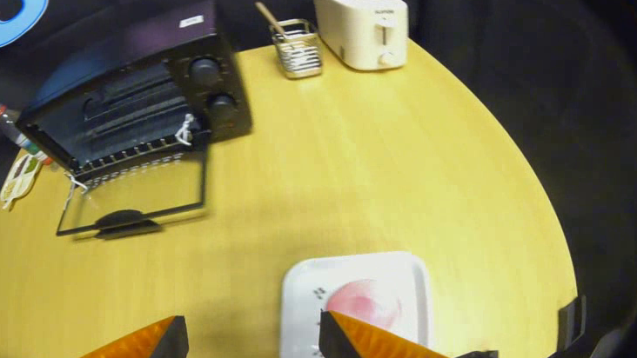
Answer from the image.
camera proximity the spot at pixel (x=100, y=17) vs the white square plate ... The white square plate.
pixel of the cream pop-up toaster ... (x=362, y=26)
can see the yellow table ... Yes.
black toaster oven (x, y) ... (x=144, y=92)
